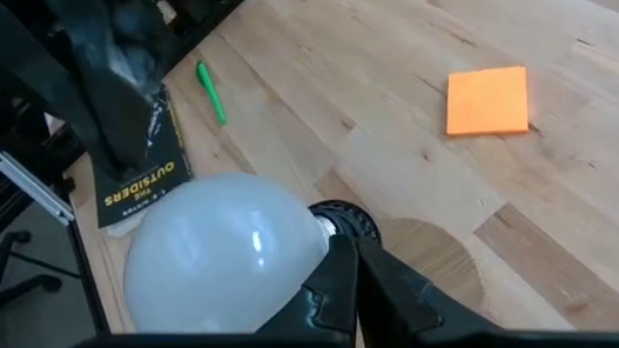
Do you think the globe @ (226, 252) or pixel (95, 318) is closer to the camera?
globe @ (226, 252)
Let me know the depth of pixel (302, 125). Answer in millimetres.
486
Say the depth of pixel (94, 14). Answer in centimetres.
15
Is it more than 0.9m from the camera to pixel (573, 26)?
No
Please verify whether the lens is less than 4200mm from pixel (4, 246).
Yes
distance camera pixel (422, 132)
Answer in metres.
0.41
